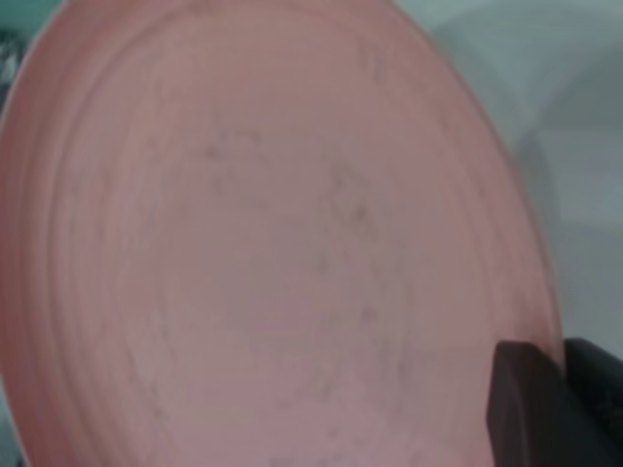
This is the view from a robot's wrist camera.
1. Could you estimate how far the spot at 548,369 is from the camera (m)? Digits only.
0.110
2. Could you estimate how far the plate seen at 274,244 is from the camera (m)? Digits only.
0.187
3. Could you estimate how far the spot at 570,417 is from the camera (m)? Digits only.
0.095
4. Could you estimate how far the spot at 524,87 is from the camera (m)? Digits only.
0.210
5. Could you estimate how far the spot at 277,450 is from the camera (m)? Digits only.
0.192
